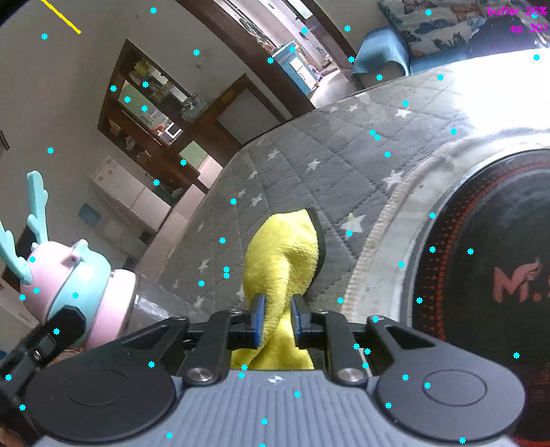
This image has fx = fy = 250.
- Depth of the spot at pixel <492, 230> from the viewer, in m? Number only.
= 0.126
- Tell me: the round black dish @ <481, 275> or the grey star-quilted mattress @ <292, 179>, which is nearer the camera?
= round black dish
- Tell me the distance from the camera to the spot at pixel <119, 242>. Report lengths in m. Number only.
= 3.566
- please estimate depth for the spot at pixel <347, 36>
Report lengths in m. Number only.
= 1.334
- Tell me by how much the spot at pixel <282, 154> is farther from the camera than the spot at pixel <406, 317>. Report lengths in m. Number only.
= 0.277
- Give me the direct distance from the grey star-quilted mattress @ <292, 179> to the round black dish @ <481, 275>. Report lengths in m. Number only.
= 0.266
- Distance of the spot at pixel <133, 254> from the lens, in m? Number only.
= 3.662
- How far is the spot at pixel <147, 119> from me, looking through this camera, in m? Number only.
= 3.493
